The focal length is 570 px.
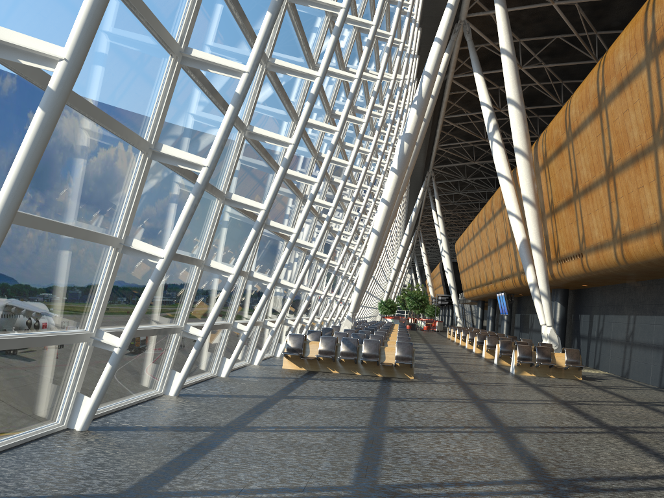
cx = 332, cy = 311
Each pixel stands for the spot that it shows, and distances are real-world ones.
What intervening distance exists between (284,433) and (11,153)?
4244 millimetres

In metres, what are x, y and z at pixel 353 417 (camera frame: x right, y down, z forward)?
(0.31, 1.57, 8.39)

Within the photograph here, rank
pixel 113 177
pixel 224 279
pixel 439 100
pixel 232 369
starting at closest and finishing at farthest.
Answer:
pixel 113 177
pixel 224 279
pixel 232 369
pixel 439 100

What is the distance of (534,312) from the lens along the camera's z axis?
30927 mm

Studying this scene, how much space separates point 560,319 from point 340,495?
21.3m

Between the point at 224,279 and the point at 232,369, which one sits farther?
the point at 232,369

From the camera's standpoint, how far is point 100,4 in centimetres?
366

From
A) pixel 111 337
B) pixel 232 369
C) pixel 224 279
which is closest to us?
pixel 111 337

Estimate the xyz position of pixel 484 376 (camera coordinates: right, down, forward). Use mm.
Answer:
(4172, 1785, 15620)

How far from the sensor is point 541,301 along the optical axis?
22.1m

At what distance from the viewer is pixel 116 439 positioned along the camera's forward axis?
245 inches

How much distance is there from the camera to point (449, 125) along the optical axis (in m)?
46.1

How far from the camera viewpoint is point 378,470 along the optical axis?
225 inches

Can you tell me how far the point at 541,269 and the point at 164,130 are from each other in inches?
660

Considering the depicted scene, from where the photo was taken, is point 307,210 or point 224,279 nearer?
point 224,279

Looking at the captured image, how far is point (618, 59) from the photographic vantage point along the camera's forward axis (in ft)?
40.9

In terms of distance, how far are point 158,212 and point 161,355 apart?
257 centimetres

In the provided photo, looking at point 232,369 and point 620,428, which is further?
point 232,369

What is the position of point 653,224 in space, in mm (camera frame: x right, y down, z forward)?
(6894, -1864, 12241)

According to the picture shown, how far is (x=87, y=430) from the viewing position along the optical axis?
6.54m

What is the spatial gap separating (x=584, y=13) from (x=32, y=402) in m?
32.0

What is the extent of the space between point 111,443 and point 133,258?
7.46 ft

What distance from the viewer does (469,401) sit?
10767mm
